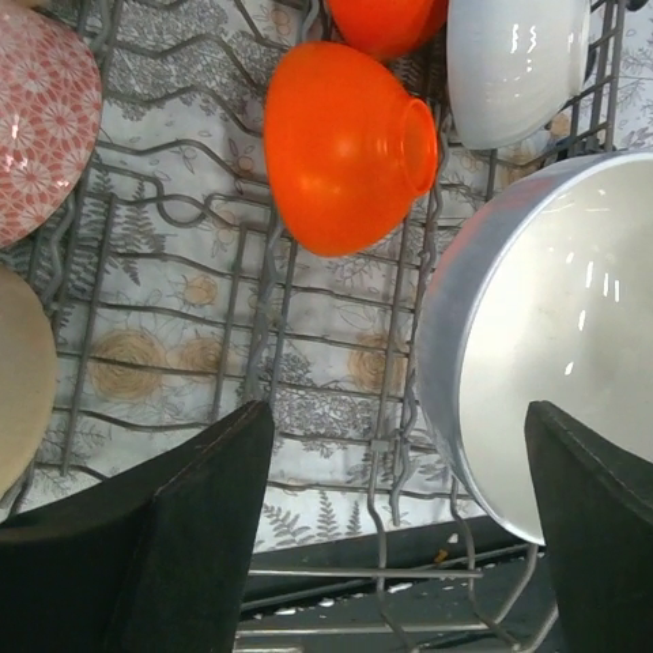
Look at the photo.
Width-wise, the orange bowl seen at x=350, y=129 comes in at 3.5in.
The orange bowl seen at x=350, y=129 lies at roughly 10.7in from the camera.
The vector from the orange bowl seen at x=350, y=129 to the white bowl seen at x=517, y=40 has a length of 4.2in.
